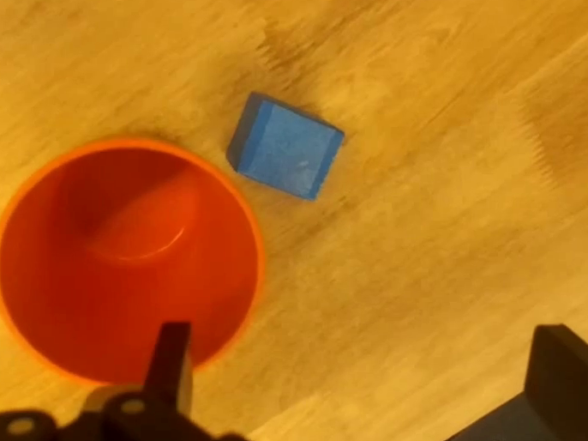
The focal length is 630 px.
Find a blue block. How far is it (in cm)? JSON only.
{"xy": [289, 147], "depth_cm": 23.0}
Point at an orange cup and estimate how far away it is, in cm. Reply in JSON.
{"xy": [130, 259], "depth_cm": 26.2}
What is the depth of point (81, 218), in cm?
25.2
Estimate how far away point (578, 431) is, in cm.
13.8
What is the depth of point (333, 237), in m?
0.279
